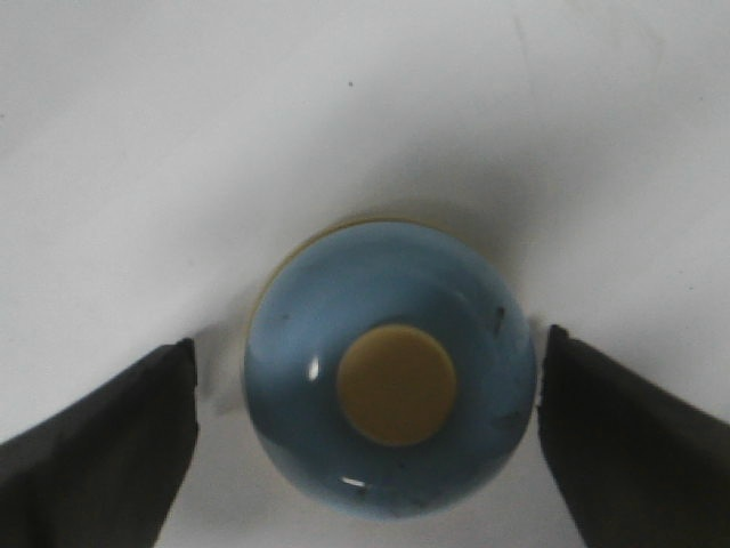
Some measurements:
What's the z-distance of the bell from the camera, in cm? 9.3
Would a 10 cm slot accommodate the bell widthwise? Yep.
